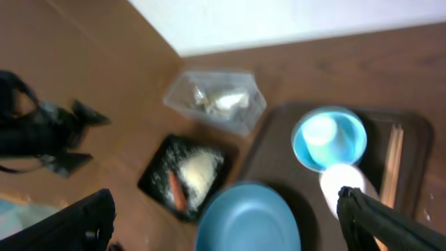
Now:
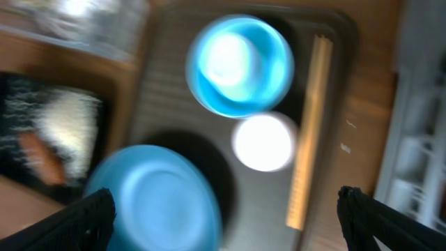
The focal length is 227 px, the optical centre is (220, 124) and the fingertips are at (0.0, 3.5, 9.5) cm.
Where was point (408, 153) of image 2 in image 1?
out of view
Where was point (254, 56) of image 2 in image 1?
[338, 131]
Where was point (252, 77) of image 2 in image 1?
[337, 144]
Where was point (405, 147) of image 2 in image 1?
out of view
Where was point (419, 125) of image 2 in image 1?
out of view
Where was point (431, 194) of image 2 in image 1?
out of view
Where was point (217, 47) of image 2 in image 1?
[314, 122]
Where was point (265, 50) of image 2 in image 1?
[349, 131]
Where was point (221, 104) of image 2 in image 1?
[311, 161]
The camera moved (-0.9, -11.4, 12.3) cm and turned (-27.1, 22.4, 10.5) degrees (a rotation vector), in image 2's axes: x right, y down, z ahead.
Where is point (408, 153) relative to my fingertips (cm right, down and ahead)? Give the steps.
Match in image 1: out of view, so can't triangulate
Depth by eye ≈ 21.2 cm
Right of the camera = (x - centre x) · depth / focal length = (408 - 220) · 21.2 / 227 = 17.6 cm
Down from the camera = (y - centre y) · depth / focal length = (153 - 124) · 21.2 / 227 = 2.7 cm
Offset = (right, down, depth) - fingertips = (17.6, 2.7, 21.2) - (0.0, 3.5, 9.5) = (17.6, -0.8, 11.7) cm
Between the fingers? no
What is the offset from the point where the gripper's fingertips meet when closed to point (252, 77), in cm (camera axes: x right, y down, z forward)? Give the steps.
Match in image 1: (337, 144)
Lens distortion: small
With the camera's turn undone = (337, 144) rotated by (27.1, -22.4, -10.5) degrees = (235, 21)
Shift in y = 21 - 77 = -56 px
Pixels from centre = 21 - 124 = -103 px
Depth = (focal length · move down - pixels from centre · move ahead) / shift = (227 · (-11.4) - (-103) · 12.3) / (-56) = (-2587.8 - (-1266.9)) / (-56) = -1320.9 / (-56) = 23.6 cm
Right of the camera = (x - centre x) · depth / focal length = (252 - 220) · 23.6 / 227 = 3.3 cm
Down from the camera = (y - centre y) · depth / focal length = (77 - 124) · 23.6 / 227 = -4.9 cm
Offset = (right, down, depth) - fingertips = (3.3, -4.9, 23.6) - (0.0, 3.5, 9.5) = (3.3, -8.4, 14.1) cm
Between the fingers? no
